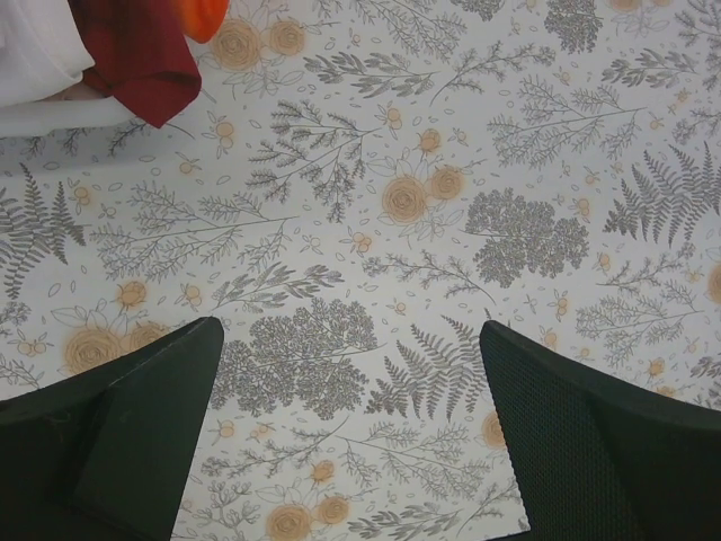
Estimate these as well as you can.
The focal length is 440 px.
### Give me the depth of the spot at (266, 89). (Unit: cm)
34.8 cm.

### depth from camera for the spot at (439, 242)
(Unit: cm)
39.1 cm.

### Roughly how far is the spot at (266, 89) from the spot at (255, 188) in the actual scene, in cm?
7.8 cm.

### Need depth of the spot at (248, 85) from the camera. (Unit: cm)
34.5 cm.

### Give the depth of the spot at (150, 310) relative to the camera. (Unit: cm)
34.7 cm.

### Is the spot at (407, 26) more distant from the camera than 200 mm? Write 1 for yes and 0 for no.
1

